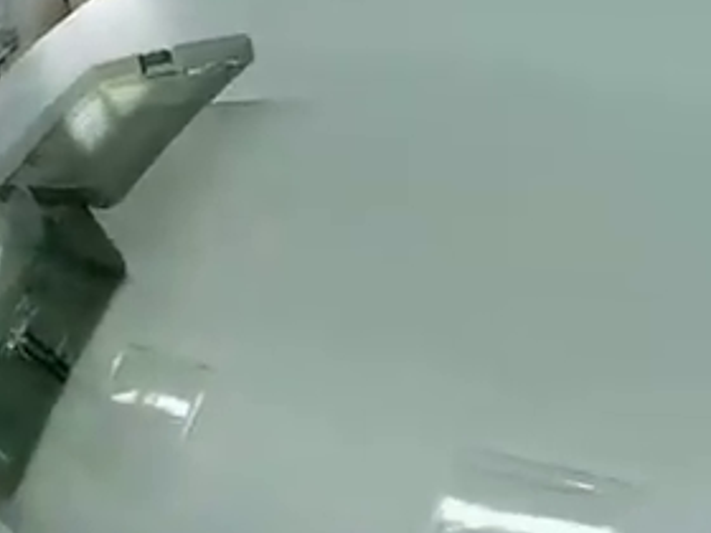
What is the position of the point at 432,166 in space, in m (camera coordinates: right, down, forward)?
(0.030, -0.040, 0.212)

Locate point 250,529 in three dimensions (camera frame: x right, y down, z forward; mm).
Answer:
(-34, 71, 138)

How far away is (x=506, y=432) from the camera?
0.13 metres

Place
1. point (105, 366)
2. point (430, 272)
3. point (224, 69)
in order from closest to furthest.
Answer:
1. point (430, 272)
2. point (105, 366)
3. point (224, 69)

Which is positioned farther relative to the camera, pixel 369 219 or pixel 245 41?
pixel 245 41

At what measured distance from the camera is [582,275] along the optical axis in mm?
157

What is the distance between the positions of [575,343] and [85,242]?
0.621 ft

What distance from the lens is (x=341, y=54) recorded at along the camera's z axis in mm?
309

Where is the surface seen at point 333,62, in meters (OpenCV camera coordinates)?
(-0.019, -0.120, 0.304)

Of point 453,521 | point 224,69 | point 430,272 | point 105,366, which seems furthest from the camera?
point 224,69

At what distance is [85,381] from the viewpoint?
0.20 metres

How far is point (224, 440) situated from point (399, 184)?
115mm

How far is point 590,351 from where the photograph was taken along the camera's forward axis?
0.459ft

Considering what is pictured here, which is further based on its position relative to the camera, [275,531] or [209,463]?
[209,463]

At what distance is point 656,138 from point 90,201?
0.23 m

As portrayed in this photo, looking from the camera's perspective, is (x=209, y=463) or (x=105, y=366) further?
(x=105, y=366)

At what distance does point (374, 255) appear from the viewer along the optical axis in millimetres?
188

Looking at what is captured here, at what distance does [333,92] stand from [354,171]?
0.07 metres

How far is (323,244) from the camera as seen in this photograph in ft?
0.66

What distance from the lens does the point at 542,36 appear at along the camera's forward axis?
0.27 metres

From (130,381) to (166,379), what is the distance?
0.061ft

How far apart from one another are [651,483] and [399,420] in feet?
0.23

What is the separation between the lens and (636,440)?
0.12 metres
